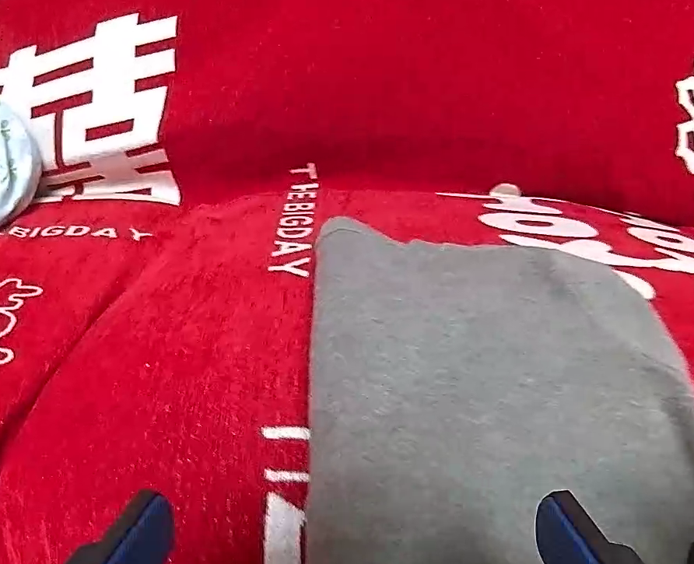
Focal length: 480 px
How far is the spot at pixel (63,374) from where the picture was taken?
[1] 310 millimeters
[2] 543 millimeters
[1] 310 millimeters

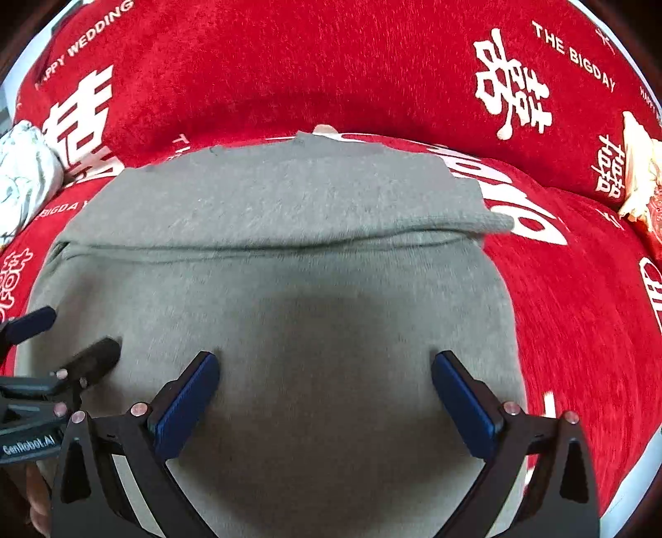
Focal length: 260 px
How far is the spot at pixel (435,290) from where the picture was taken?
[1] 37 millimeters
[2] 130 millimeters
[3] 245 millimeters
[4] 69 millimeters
[2] 130 millimeters

